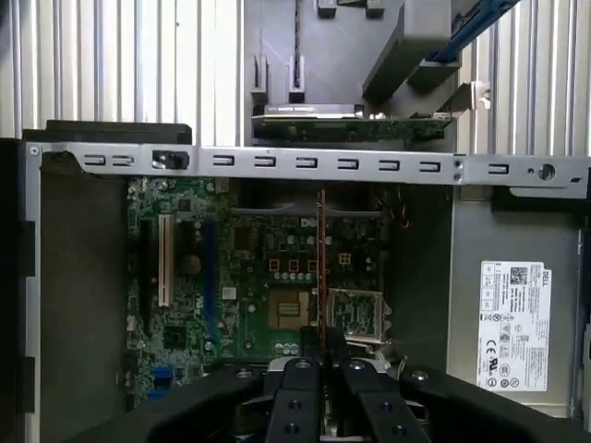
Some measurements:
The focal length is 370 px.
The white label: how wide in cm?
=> 4.2
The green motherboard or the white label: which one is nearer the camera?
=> white label
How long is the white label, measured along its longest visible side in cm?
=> 7.8
